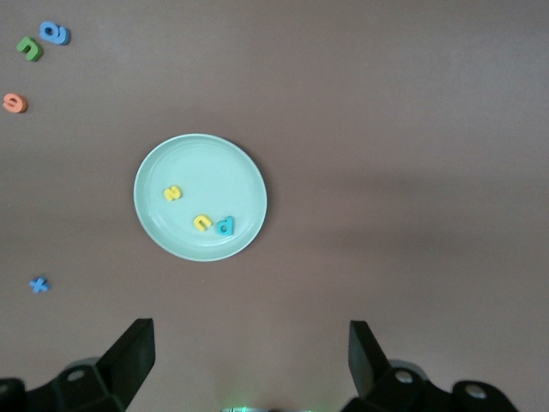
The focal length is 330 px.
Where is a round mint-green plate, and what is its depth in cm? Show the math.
Pixel: (220, 182)
Opposite edges: (134, 197), (266, 197)
Apparent size = 266 − 134 = 132 px
Actual size ≈ 19.8 cm
Depth = focal length × actual size / apparent size = 330 × 19.8 / 132 = 49.5 cm
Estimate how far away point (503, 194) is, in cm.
52.3
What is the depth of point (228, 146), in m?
0.477
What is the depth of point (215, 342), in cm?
60.9
